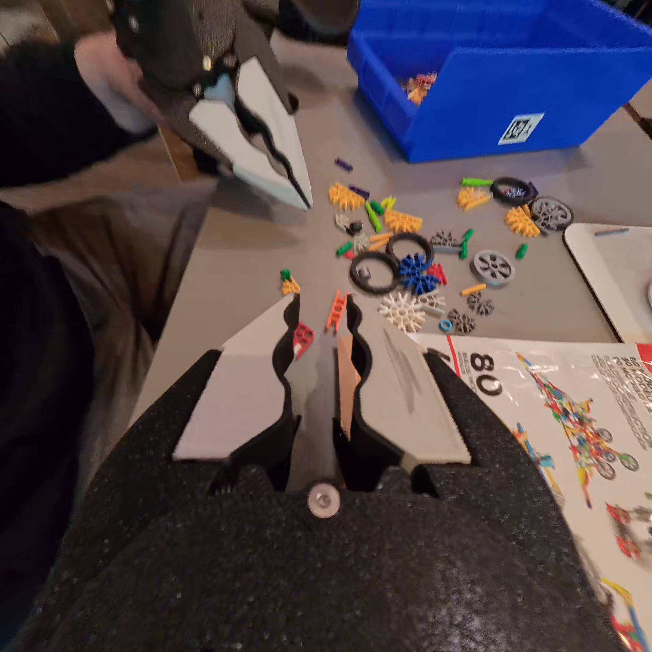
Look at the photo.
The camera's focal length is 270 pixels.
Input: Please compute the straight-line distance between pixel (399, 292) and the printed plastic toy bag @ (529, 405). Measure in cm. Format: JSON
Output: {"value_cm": 12.2}
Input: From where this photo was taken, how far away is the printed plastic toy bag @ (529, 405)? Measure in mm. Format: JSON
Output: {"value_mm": 191}
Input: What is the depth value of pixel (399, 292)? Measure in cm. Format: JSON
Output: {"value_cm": 22.8}
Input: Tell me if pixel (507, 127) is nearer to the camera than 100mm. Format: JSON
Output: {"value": false}
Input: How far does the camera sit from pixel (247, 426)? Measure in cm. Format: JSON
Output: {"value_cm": 6.9}
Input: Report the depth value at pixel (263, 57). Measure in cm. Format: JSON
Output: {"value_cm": 19.5}
